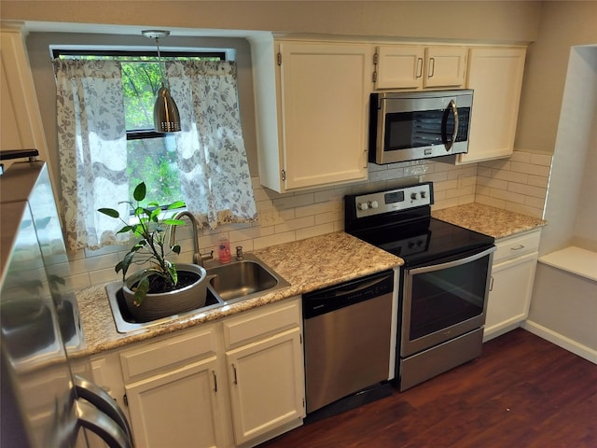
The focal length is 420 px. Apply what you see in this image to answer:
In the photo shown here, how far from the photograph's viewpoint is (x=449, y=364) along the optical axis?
2.74m

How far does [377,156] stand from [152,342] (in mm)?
1520

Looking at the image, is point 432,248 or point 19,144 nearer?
point 19,144

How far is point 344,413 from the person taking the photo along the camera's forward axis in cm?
246

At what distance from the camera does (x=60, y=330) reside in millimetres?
777

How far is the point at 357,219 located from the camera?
9.00 ft

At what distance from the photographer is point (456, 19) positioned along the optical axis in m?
2.40

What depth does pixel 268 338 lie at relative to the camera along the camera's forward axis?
2.04 m

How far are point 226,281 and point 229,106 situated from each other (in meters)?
0.96

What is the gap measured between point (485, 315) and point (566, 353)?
75cm

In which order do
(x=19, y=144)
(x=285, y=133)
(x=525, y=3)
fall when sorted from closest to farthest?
(x=19, y=144) → (x=285, y=133) → (x=525, y=3)

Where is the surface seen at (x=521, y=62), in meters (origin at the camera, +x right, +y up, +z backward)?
(1.52, 1.10, -2.84)

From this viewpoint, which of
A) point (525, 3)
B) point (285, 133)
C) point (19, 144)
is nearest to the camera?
point (19, 144)

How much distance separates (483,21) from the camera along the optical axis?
8.23ft

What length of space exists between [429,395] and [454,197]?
1526 mm

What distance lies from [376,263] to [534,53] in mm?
1903

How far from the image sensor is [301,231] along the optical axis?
2664mm

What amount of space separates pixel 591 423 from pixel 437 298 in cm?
108

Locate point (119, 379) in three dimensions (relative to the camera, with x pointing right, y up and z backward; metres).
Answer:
(-0.75, -0.65, -1.74)

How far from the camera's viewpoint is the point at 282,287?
203cm

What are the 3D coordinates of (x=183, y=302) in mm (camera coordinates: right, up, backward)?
(-515, -352, -1861)

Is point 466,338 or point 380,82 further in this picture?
point 466,338
